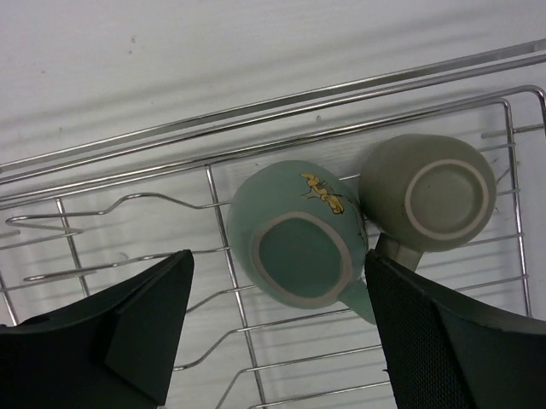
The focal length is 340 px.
**Please tell me the depth of the spot at pixel <519, 75> as seen from the camera. Measure in centimetres.**
around 22.5 cm

**Which is closer: the spot at pixel <440, 392>, the spot at pixel <495, 288>?**
the spot at pixel <440, 392>

**The spot at pixel <526, 106> to the spot at pixel <440, 392>, how far in centimetres?**
around 23.0 cm

**How far are the spot at pixel <519, 75> and the spot at pixel <495, 288> from each other in centimetres?**
around 15.2 cm

**what is distance between the spot at pixel <460, 66> and the spot at pixel <120, 62>
Measure in centimetres.**
around 23.6 cm

**How far into the scene is the spot at pixel <460, 66>, counting from the camera in centimetres?**
around 22.5 cm

**Is the spot at pixel <120, 62> in excess of 16 cm from the lens? True or false?**
true

